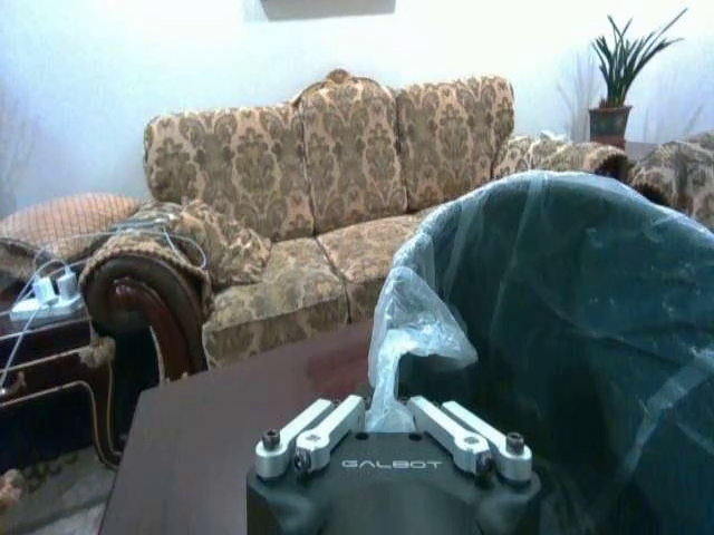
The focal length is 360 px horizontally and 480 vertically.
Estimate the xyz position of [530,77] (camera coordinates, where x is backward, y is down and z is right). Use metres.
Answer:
(-2.569, -1.024, 1.210)

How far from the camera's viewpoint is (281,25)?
6.519 feet

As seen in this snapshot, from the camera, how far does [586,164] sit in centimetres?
167.8

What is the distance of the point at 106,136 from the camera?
1835 mm

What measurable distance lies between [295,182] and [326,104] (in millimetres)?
350

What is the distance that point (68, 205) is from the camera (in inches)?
60.99

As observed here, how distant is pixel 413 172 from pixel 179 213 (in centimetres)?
121.4

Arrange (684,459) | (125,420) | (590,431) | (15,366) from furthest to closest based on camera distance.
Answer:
(125,420)
(15,366)
(590,431)
(684,459)

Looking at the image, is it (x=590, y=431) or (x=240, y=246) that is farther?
(x=240, y=246)

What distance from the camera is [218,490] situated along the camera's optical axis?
2.025 ft

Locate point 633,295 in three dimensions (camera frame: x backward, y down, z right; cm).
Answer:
(-24.2, 1.4, 18.4)

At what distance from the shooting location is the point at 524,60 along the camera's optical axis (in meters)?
2.53

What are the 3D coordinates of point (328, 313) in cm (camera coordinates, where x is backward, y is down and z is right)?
(-137.2, 12.7, -12.2)

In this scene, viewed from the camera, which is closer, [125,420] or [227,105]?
[125,420]

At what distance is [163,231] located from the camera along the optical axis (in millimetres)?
1304

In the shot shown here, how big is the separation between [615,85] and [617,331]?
2897 millimetres

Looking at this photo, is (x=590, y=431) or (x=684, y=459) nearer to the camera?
(x=684, y=459)

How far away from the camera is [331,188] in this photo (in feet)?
6.28

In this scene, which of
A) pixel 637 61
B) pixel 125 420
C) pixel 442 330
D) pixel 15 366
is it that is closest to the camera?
pixel 442 330

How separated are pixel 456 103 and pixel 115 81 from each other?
1.79 m

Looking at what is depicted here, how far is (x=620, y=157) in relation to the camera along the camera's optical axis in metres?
1.69

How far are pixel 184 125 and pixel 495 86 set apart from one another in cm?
171.0

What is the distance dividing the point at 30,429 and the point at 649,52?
11.871ft
